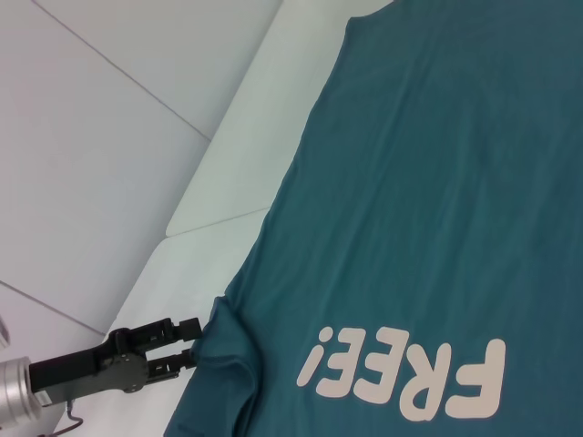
Q: From this vantage point, how far off is the spot at pixel 471,137? Measure in centimeters. A rough figure will do. Use a full sentence.
A: In camera coordinates, the spot at pixel 471,137 has a depth of 46 cm.
Q: Report the depth difference of the spot at pixel 259,55 with respect to the spot at pixel 420,119. Measure in centimeters. A rough figure will do. Use a full sentence.
A: The depth gap between the spot at pixel 420,119 and the farther spot at pixel 259,55 is 56 cm.
Q: Could you figure out which of the spot at pixel 60,327 and the spot at pixel 396,86 is farther away? Use a full sentence.
A: Comparing the spot at pixel 396,86 and the spot at pixel 60,327, the more distant object is the spot at pixel 60,327.
Q: Taking depth into account, what's the distance between the spot at pixel 259,55 and the spot at pixel 471,137? Measure in centimeters. A rough figure will do. Use a full sentence.
A: The 3D distance between the spot at pixel 259,55 and the spot at pixel 471,137 comes to 72 cm.
